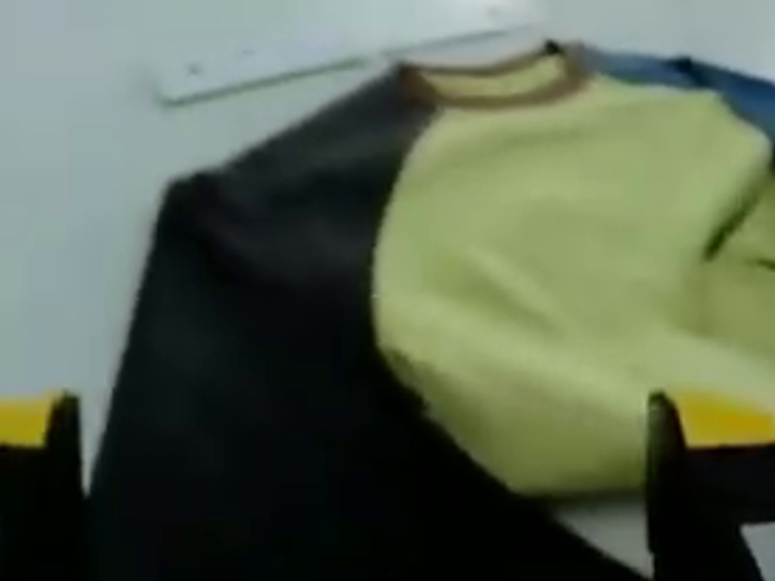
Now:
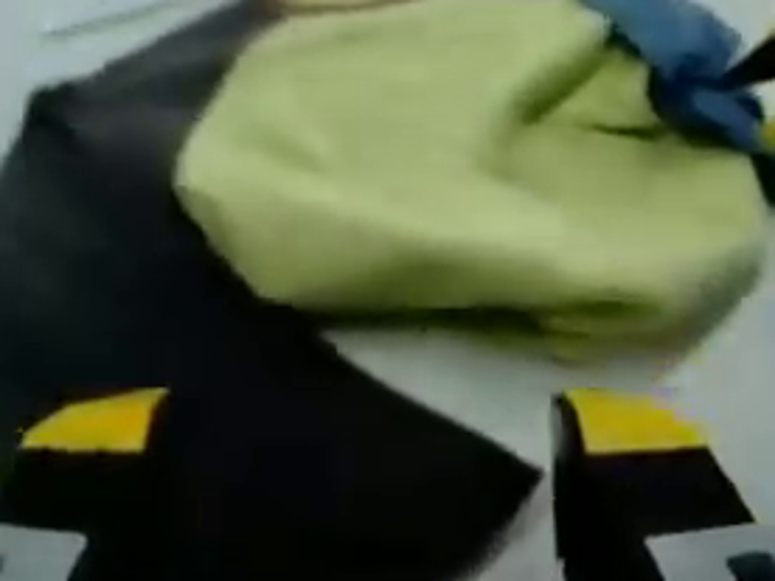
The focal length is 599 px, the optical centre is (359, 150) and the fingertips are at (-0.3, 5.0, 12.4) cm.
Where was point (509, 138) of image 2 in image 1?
[696, 281]
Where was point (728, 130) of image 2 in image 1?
out of view
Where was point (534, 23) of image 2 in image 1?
[699, 138]
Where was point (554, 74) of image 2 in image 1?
[726, 202]
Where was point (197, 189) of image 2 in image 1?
[402, 346]
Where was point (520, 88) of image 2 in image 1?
[702, 220]
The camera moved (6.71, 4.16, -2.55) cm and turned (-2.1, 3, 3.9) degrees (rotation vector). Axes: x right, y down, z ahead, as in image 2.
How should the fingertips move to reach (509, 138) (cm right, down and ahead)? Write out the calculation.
Match in image 1: (696, 281)
Lens distortion: too large to triangulate
Depth by eye ≈ 25.1 cm
Right of the camera ≈ 6.5 cm
Down from the camera ≈ -0.5 cm
From the fingertips = (right, down, depth) − fingertips = (6.5, -0.5, 25.1) − (-0.3, 5.0, 12.4) = (6.8, -5.5, 12.7) cm
Between the fingers? no
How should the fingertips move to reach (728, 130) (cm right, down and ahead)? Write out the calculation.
Match in image 1: out of view, so can't triangulate
Depth by eye ≈ 22.7 cm
Right of the camera ≈ 16.3 cm
Down from the camera ≈ -0.9 cm
From the fingertips = (right, down, depth) − fingertips = (16.3, -0.9, 22.7) − (-0.3, 5.0, 12.4) = (16.6, -5.9, 10.3) cm
Between the fingers? no
